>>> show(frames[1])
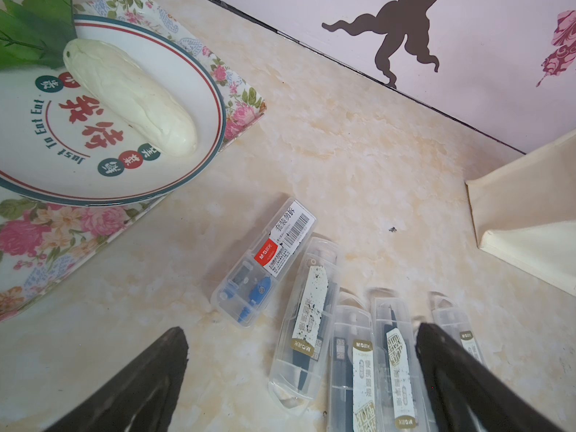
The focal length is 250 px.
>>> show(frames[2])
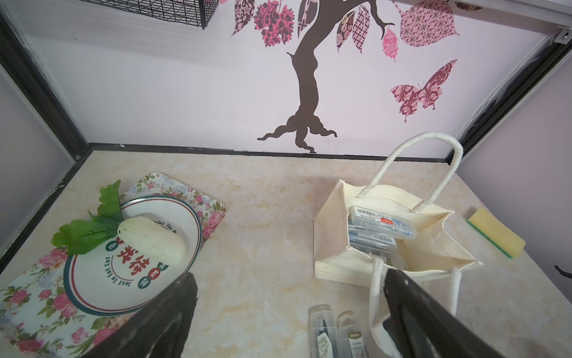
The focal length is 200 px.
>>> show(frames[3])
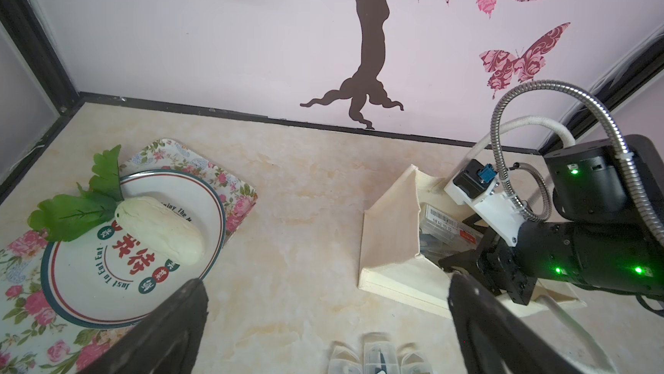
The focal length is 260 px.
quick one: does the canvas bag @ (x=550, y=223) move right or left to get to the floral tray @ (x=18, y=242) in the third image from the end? left
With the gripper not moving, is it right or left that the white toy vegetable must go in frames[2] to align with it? right
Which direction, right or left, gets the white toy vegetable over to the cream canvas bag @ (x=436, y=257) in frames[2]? right
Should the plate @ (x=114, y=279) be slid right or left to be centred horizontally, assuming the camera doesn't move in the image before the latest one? right
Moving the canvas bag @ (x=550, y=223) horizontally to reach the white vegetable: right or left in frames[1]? left
